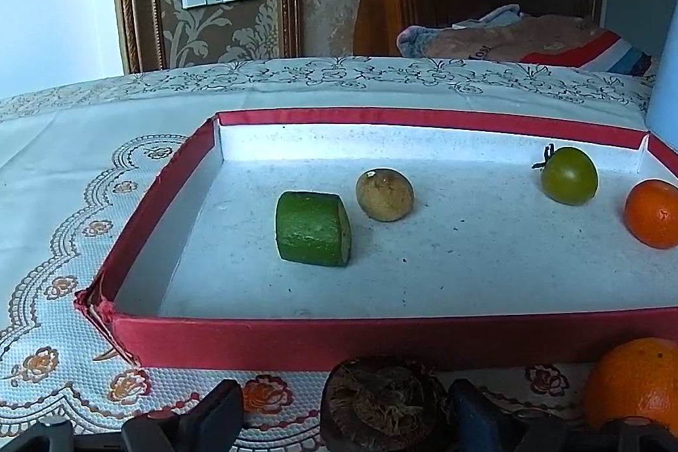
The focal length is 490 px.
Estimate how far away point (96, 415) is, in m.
0.157
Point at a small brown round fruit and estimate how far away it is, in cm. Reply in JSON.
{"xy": [384, 195], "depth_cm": 24.6}
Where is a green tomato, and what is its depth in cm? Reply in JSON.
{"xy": [570, 177], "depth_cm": 26.0}
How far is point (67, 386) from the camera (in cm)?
16.5
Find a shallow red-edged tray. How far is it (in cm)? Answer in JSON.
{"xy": [493, 275], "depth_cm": 22.3}
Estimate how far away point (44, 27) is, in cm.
62.6
